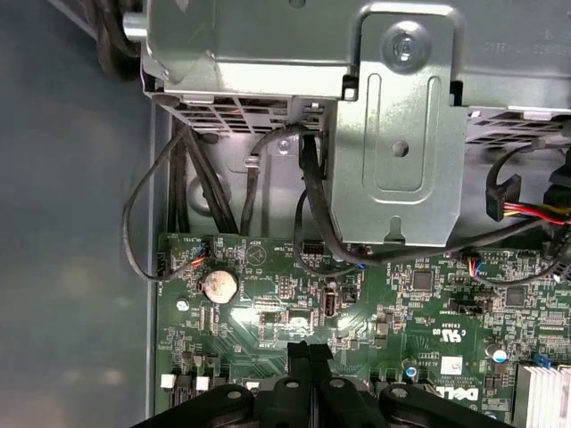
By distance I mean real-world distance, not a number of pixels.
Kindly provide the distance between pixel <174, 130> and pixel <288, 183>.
About 7.7 centimeters apart.
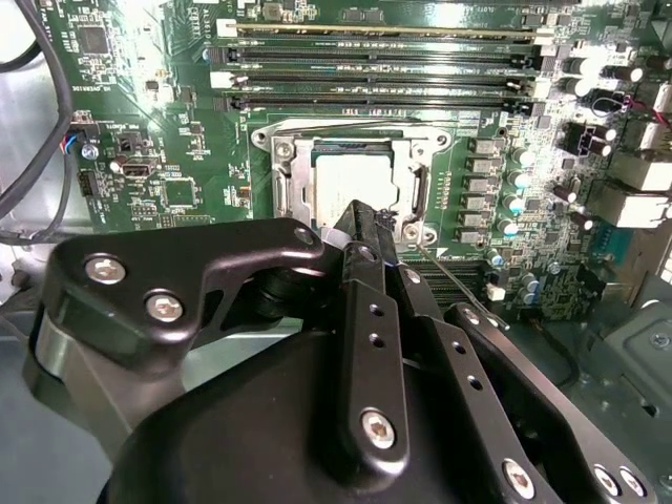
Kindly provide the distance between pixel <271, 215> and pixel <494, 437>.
About 18.0 centimeters apart.
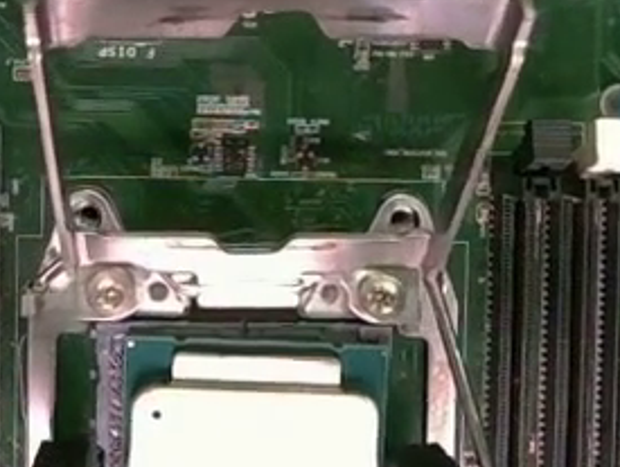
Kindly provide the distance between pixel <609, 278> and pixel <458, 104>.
About 4.0 centimeters apart.
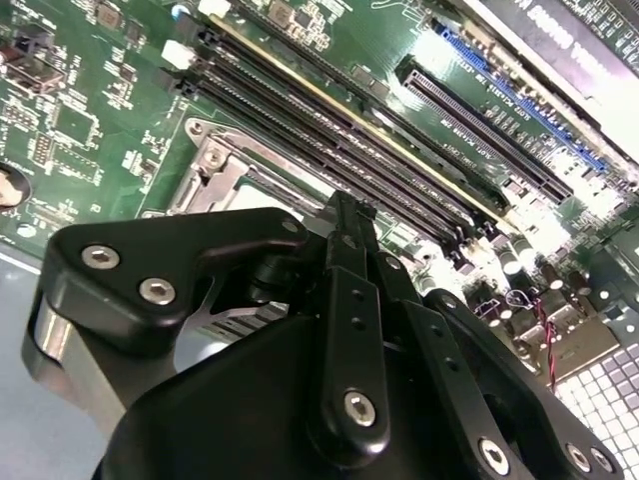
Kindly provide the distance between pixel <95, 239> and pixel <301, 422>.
About 5.1 centimeters apart.
